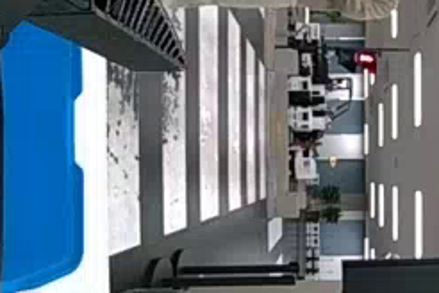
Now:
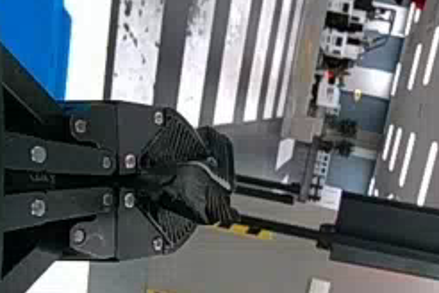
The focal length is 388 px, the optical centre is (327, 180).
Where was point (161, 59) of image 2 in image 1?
[143, 170]
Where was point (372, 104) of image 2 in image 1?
[349, 167]
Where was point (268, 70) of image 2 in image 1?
[244, 157]
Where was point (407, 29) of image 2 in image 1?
[366, 92]
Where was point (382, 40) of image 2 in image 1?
[345, 106]
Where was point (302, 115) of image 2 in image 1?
[284, 192]
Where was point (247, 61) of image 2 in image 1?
[223, 154]
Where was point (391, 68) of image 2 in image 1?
[359, 130]
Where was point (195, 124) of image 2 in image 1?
[183, 224]
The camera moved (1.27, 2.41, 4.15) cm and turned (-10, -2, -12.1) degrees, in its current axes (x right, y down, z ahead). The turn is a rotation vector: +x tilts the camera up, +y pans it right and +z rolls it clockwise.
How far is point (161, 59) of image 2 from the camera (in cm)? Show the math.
Match in image 1: (143, 170)
Lens distortion: small
Corrected for the turn = (143, 170) rotated by (10, 2, 12.1) degrees = (168, 65)
Parallax in x = 168 - 161 = 7 px, too small to triangulate
Depth ≈ 213.0 cm
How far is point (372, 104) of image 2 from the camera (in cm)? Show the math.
Match in image 1: (349, 167)
Lens distortion: small
Corrected for the turn = (349, 167) rotated by (10, 2, 12.1) degrees = (373, 105)
Parallax in x = 373 - 372 = 1 px, too small to triangulate
Depth ≈ 995.5 cm
